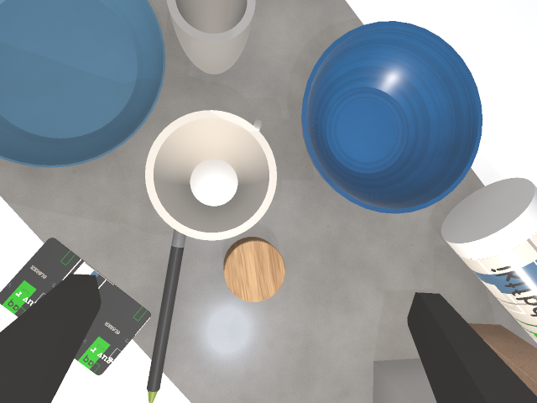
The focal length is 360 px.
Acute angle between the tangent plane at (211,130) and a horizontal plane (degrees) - 83 degrees
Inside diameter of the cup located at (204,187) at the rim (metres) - 0.057 m
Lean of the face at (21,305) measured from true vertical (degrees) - 90 degrees
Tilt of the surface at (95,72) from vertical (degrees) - 90 degrees
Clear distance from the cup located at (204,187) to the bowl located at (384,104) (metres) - 0.030 m
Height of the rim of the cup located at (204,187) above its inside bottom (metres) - 0.076 m
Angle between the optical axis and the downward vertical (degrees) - 8 degrees
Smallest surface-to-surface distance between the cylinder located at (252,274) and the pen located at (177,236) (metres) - 0.029 m
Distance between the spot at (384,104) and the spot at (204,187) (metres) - 0.147 m
